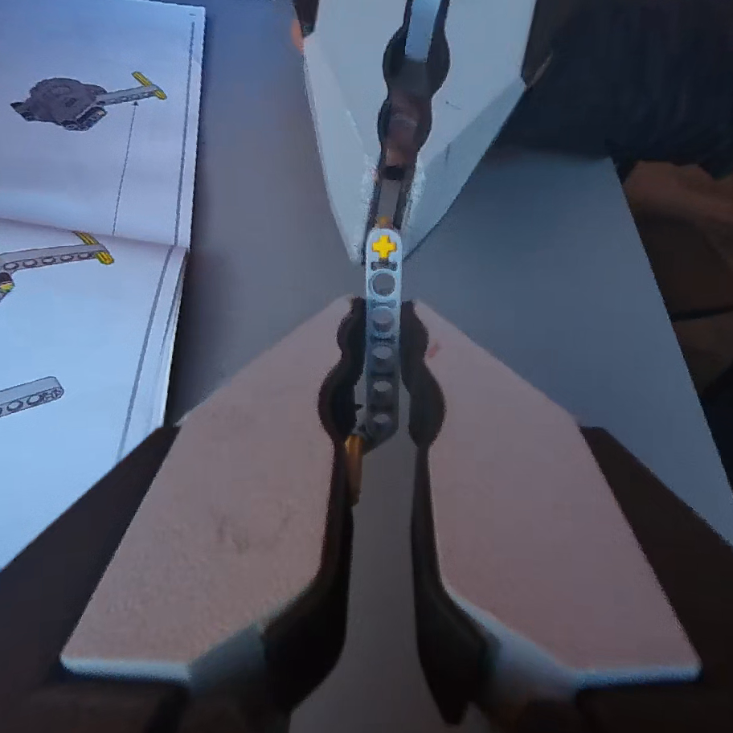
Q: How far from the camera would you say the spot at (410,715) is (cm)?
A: 18.5 cm
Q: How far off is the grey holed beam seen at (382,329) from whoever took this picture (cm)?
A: 13.8 cm
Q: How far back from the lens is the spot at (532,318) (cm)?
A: 29.0 cm
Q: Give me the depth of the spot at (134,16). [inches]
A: 14.1 in
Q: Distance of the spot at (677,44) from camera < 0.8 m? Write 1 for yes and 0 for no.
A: 1
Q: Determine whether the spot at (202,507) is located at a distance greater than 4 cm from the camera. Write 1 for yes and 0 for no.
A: 1
